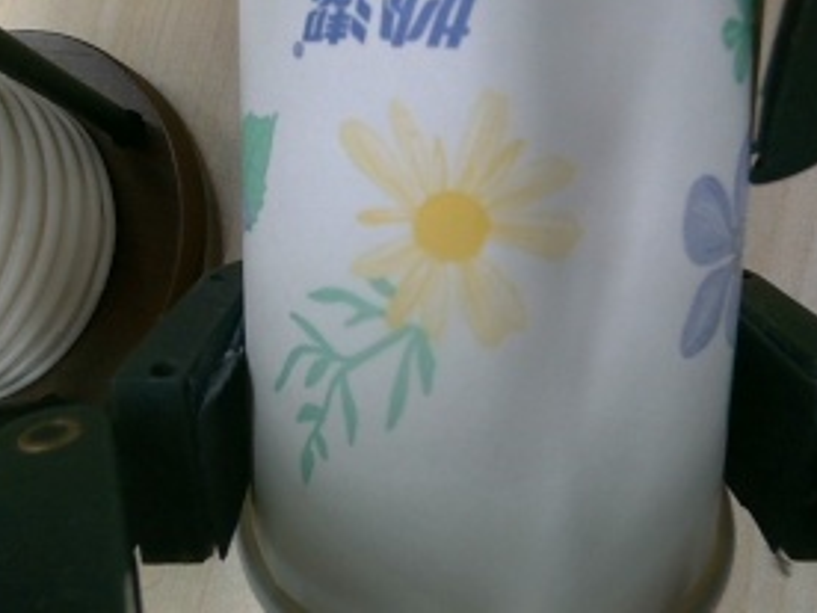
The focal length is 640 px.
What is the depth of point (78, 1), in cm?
16.9
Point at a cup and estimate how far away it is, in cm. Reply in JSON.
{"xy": [495, 45], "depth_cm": 4.4}
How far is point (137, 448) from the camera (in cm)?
6.1
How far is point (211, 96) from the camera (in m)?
0.155
